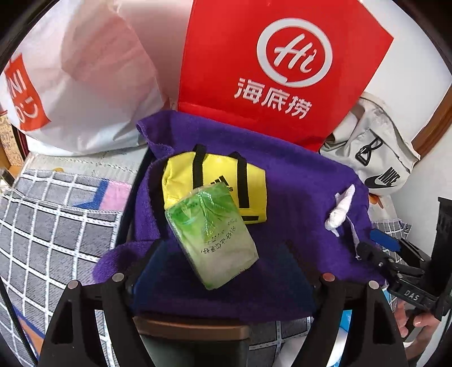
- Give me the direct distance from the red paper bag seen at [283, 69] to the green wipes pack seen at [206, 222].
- 173 mm
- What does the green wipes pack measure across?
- 52 mm
